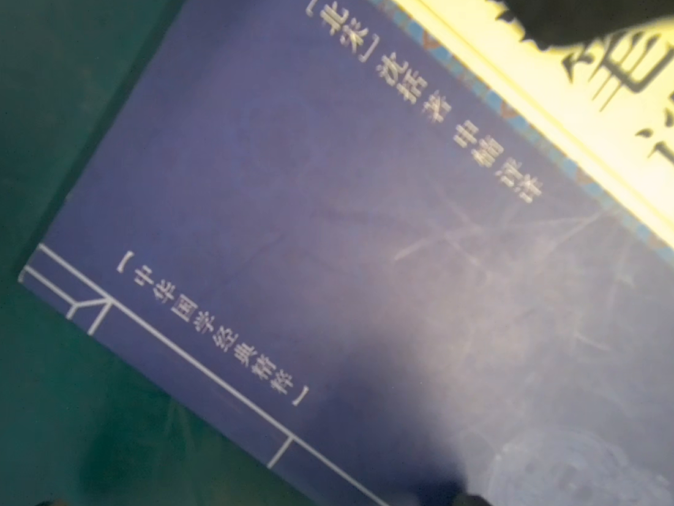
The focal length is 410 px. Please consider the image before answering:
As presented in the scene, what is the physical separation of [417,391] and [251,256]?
48mm

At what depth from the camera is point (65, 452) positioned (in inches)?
3.58

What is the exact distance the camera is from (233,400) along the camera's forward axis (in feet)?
0.306

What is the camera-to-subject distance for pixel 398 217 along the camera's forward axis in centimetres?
9.2

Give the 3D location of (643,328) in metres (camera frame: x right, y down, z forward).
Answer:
(0.066, 0.015, 0.104)

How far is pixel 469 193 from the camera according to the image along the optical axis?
93 millimetres

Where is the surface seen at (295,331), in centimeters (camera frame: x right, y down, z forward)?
(-1.0, 1.7, 9.3)

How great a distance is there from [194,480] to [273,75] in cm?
9.1

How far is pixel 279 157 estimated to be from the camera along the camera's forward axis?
0.282ft

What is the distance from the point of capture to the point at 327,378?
96mm

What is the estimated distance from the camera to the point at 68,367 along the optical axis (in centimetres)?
8.8

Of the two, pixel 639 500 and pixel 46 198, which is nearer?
pixel 46 198

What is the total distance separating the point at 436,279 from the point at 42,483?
4.17 inches

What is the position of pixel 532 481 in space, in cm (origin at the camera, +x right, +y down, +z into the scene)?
(4.5, 5.1, 10.8)

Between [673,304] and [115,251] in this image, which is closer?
[115,251]

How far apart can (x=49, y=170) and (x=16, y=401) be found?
2.08 inches

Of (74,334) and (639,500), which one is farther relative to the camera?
(639,500)

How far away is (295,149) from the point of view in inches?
3.39

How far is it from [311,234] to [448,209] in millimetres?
29

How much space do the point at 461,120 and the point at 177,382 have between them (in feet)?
0.268

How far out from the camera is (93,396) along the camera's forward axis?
90 mm
